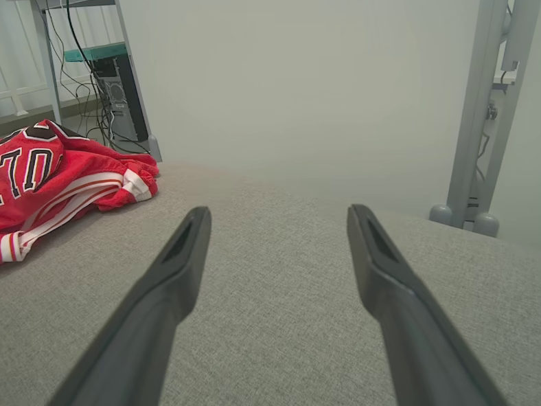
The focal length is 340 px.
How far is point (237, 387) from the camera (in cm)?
21.2
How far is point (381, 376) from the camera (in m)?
0.209
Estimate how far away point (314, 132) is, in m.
0.748
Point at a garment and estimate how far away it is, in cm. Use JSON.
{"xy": [33, 187], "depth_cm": 35.5}
